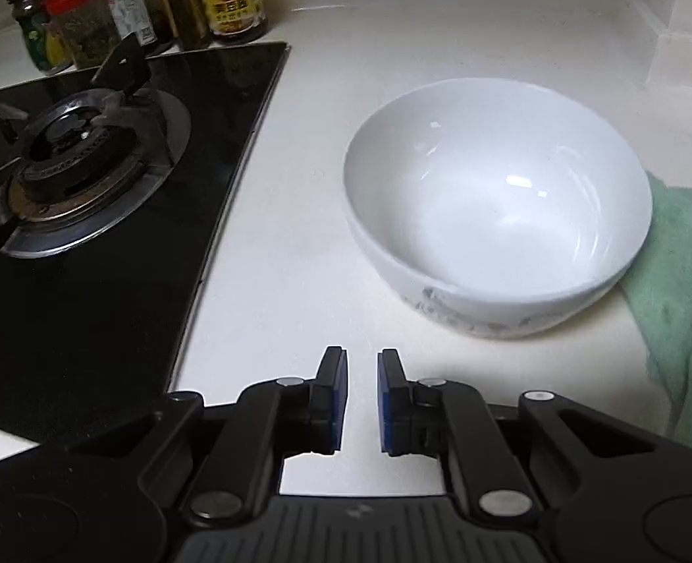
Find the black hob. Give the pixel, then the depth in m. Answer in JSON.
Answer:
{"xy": [50, 180], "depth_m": 0.301}

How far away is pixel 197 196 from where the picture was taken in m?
0.314

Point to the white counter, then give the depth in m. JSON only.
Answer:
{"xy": [429, 33], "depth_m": 0.412}

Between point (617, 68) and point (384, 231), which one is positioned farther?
point (617, 68)

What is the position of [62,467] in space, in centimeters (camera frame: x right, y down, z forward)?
(-4.5, 3.0, 6.4)

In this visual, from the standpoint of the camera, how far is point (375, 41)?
0.411 m

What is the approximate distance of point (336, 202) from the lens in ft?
0.980

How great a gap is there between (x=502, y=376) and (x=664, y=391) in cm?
8.9

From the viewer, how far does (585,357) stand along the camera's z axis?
8.72 inches

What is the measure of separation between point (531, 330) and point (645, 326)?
70 mm

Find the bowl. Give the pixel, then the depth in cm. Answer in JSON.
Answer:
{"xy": [496, 204], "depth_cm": 28.1}

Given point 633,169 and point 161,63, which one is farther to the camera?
point 161,63

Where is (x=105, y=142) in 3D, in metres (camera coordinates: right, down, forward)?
(-0.177, -0.099, 0.317)

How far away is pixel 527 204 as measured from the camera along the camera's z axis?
279 mm

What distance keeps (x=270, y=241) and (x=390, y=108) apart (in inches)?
4.09

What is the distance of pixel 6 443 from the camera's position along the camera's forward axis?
223 millimetres

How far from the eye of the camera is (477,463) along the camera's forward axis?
7.1 centimetres

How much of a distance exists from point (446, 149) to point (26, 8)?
505 mm

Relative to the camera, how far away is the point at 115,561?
48 millimetres

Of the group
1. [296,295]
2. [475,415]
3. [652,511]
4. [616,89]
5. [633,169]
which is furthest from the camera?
[616,89]
